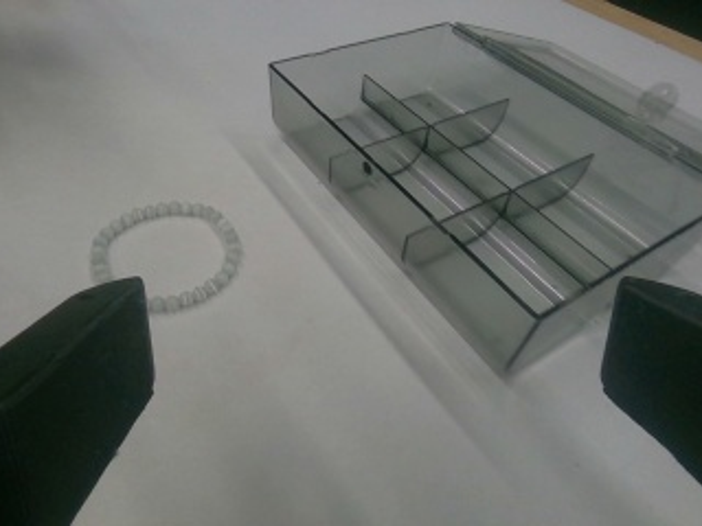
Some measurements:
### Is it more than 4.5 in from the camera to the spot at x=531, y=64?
yep

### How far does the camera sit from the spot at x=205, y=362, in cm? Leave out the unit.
17.6

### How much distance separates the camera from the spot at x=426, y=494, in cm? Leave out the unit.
15.4

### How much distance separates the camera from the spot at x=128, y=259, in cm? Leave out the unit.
20.5

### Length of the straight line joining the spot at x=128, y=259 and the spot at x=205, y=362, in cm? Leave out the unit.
6.5

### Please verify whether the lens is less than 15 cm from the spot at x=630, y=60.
nope

